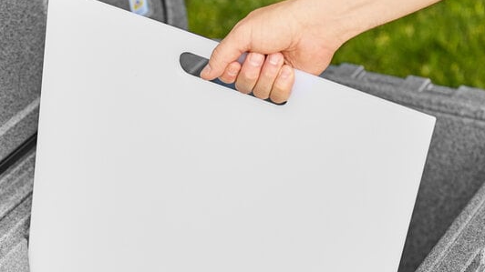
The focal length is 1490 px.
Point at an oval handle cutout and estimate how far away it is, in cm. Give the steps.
Location: (201, 63)
Edges: (179, 56), (283, 105)
Size in the image = sqrt((283 - 179)^2 + (105 - 56)^2) = 115 px
True size: about 12.2 cm
Distance from the camera = focal length * true size / size in the image = 1490 * 12.2 / 115 = 158.1 cm
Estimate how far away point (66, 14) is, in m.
1.21
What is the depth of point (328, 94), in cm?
114.2
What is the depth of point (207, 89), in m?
1.18
